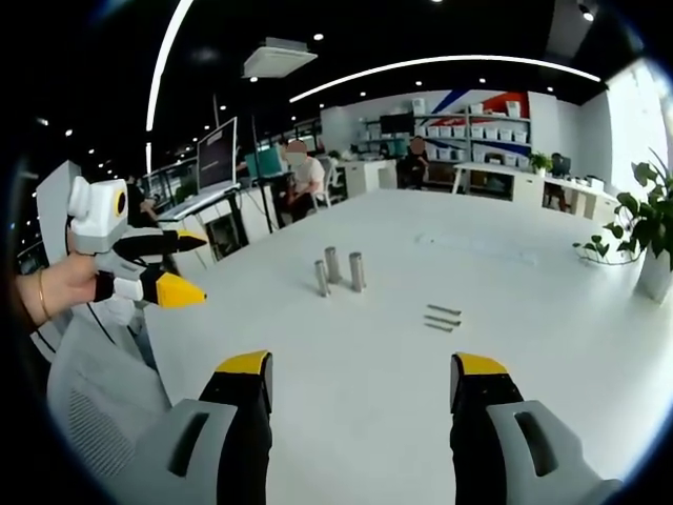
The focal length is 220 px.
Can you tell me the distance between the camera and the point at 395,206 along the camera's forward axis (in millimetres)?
823

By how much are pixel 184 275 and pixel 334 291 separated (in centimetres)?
195.3

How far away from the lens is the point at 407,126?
3487 mm

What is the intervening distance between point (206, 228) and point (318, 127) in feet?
16.53

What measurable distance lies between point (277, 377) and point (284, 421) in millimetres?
62

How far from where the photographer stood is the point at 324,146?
571.2 cm

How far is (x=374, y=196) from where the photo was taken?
103.5 cm

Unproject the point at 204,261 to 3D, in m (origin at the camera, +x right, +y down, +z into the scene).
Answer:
(-1.359, 0.039, 1.768)

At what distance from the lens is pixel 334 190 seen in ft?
12.49

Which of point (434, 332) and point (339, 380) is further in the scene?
point (434, 332)

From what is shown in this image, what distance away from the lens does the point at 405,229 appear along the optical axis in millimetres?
602

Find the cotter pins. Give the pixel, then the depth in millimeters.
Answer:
(454, 322), 278 millimeters

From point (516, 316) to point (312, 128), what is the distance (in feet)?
20.96

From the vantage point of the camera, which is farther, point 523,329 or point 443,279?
point 443,279

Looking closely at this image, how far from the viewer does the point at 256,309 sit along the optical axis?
0.35 m

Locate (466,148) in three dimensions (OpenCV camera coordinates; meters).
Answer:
(2.693, -2.509, 4.222)

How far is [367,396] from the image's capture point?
0.20m

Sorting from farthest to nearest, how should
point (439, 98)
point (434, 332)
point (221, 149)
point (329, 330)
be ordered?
point (439, 98)
point (221, 149)
point (329, 330)
point (434, 332)
